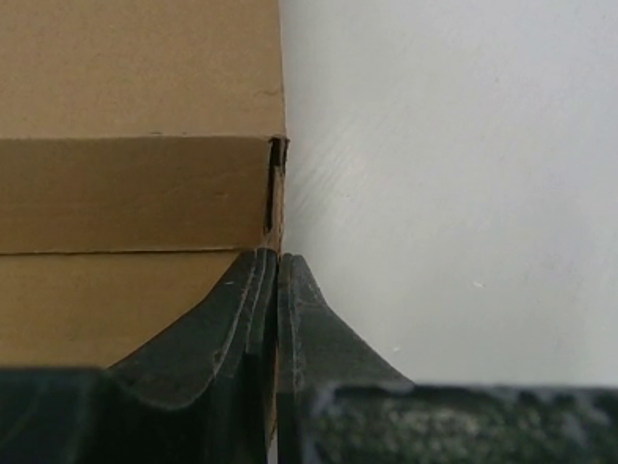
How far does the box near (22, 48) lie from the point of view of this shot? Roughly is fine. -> 14cm from the camera.
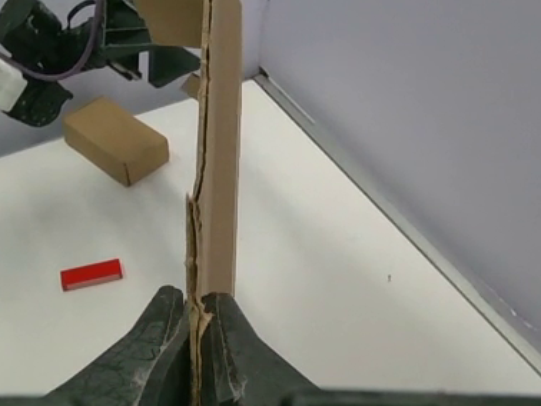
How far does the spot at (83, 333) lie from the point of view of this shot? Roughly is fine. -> 73cm from the camera.
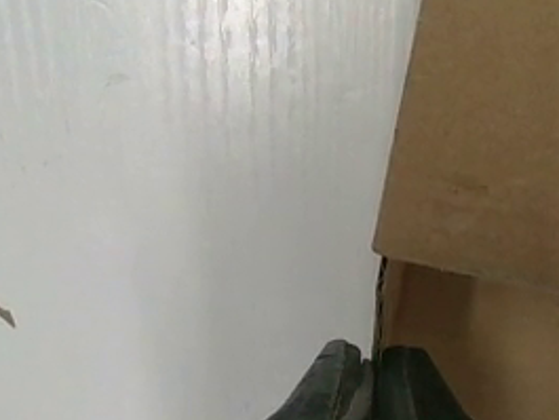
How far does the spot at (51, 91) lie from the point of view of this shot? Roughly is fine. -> 20cm from the camera.
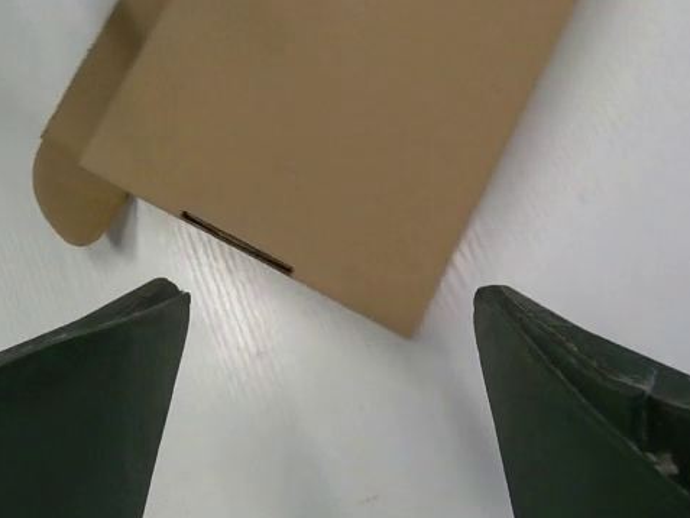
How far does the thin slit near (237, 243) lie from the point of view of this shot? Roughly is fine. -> 26cm from the camera.
